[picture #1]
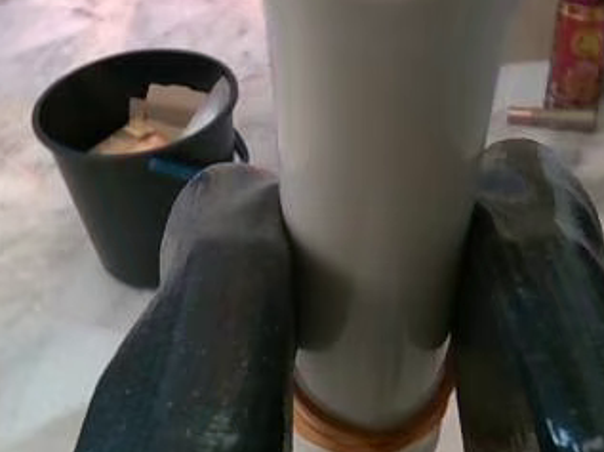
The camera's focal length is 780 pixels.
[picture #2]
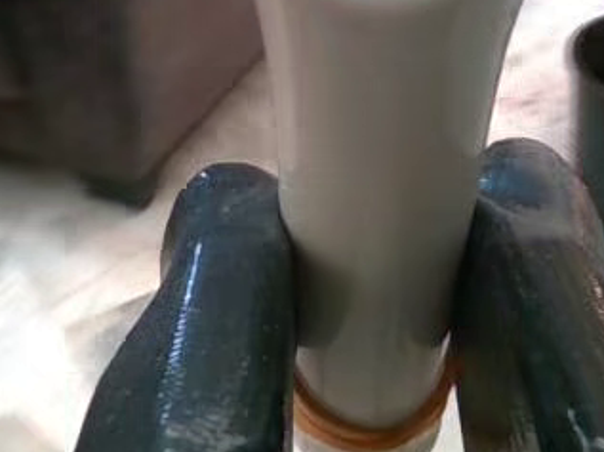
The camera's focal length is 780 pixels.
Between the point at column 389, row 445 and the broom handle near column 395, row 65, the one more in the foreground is the broom handle near column 395, row 65.
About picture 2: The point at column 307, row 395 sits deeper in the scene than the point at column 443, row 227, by 0.024 m.
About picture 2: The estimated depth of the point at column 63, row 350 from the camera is 1.099 m.
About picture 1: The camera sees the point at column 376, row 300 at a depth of 0.084 m.
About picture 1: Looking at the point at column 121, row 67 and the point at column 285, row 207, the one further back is the point at column 121, row 67.
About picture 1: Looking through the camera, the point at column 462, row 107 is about 0.068 m away.
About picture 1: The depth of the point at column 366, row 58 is 0.063 m.
